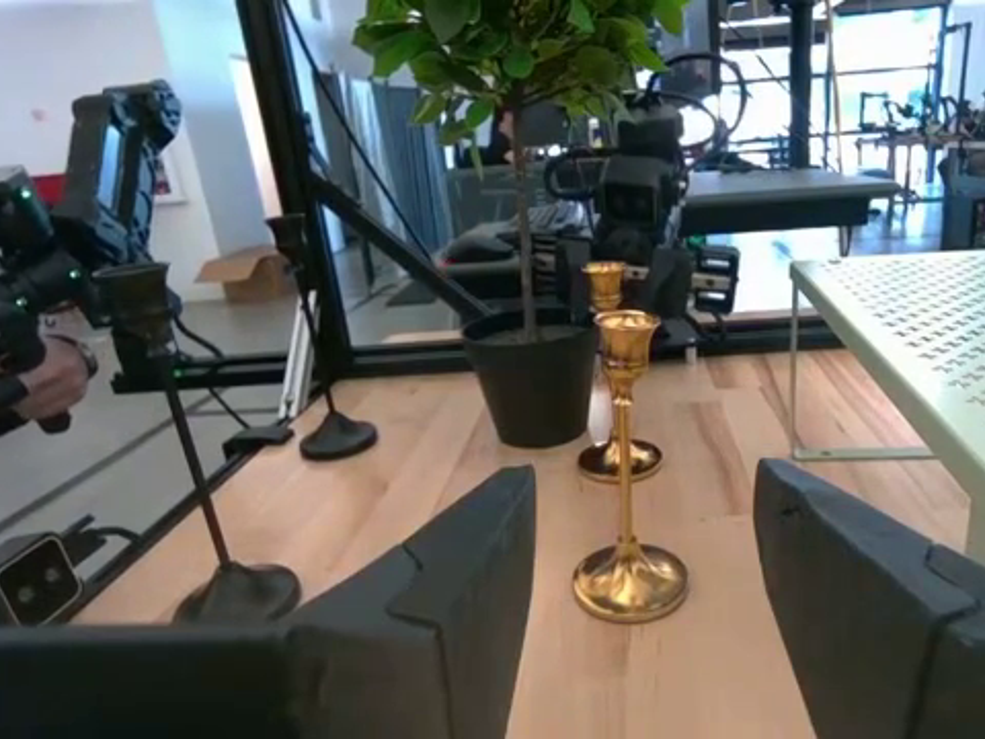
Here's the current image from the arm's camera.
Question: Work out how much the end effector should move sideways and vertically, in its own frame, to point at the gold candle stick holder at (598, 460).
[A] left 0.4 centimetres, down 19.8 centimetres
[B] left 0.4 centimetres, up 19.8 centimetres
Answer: A

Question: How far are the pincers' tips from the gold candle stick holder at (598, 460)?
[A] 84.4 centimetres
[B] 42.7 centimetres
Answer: B

